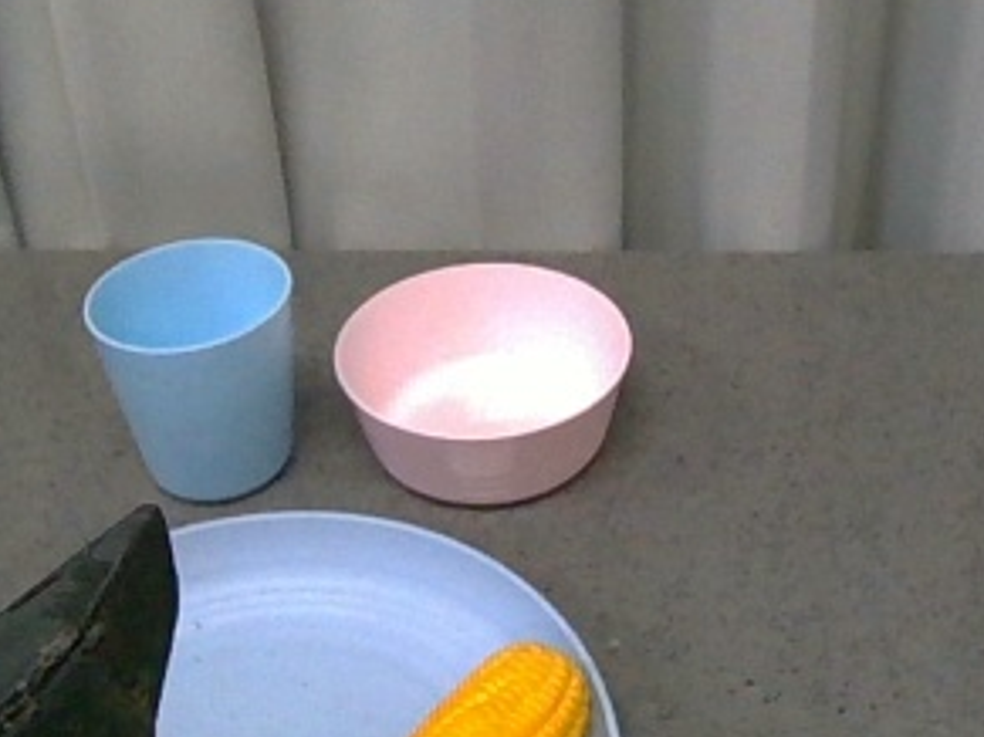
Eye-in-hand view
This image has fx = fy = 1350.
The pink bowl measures 0.115 m across.
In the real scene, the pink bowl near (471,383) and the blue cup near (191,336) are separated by 0.123 m, point to point.
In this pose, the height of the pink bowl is 0.040 m.
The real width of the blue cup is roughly 0.069 m.
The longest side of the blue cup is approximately 0.104 m.
